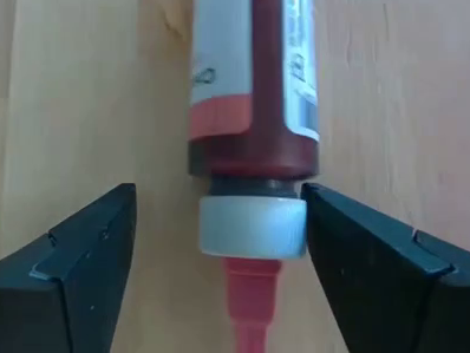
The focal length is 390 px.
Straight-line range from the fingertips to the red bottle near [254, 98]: 0.034 m.
